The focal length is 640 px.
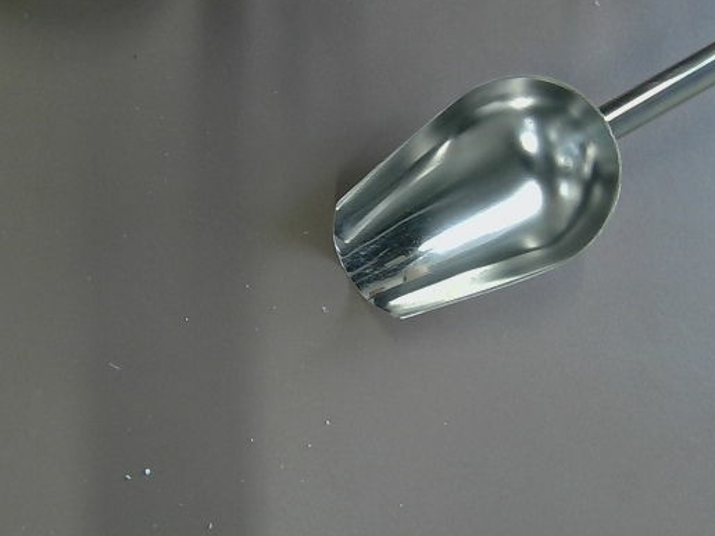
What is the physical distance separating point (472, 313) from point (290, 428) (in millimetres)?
119

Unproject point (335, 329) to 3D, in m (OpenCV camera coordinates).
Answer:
(-0.012, 0.034, 0.353)

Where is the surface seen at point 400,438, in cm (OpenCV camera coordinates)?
(2.4, 9.5, 35.5)

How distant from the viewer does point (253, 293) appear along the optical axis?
352mm

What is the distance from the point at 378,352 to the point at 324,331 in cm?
3.2

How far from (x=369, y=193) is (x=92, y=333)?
169 mm

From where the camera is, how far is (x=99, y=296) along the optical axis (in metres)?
0.349

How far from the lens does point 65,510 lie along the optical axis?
34.9cm

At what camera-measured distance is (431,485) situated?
35.5 cm

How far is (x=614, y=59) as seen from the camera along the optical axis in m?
0.357

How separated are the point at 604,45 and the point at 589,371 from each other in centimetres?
18.1

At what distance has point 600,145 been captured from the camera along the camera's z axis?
0.319 meters

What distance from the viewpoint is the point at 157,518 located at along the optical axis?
13.81 inches

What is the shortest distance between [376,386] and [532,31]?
0.214 meters

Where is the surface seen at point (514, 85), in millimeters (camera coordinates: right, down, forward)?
(78, -90, 320)

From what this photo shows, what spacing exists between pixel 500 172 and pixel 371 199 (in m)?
0.067

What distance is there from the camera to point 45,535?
34.9 centimetres

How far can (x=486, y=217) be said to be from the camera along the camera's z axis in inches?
13.04
